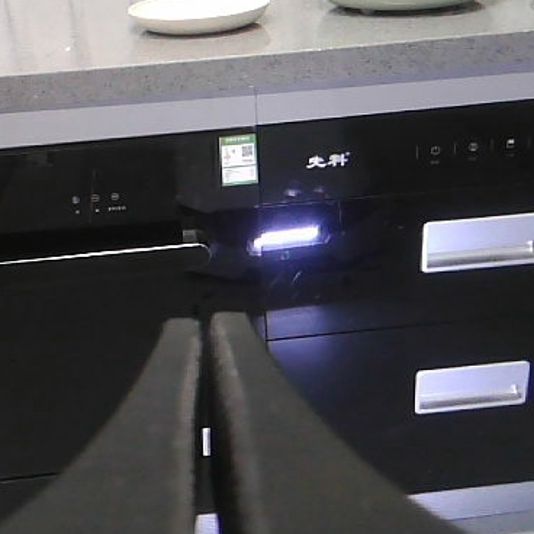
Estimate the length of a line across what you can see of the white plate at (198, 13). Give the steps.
True size ≈ 17.5 cm
Opposite edges: (133, 18), (266, 8)
Size in the image = sqrt((266 - 133)^2 + (18 - 8)^2) = 133 px
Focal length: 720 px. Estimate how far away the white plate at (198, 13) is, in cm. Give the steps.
Depth = focal length * true size / size in the image = 720 * 17.5 / 133 = 94.7 cm
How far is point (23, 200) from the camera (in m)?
0.880
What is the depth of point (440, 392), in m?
1.043
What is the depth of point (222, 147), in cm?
87.2
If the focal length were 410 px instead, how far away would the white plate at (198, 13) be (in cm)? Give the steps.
Depth = focal length * true size / size in the image = 410 * 17.5 / 133 = 53.9 cm
